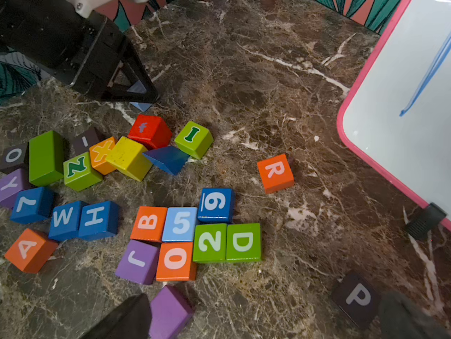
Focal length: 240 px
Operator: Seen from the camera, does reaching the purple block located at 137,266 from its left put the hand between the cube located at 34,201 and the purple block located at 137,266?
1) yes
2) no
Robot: 1
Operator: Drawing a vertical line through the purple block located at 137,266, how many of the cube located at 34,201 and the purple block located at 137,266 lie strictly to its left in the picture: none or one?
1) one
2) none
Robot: 1
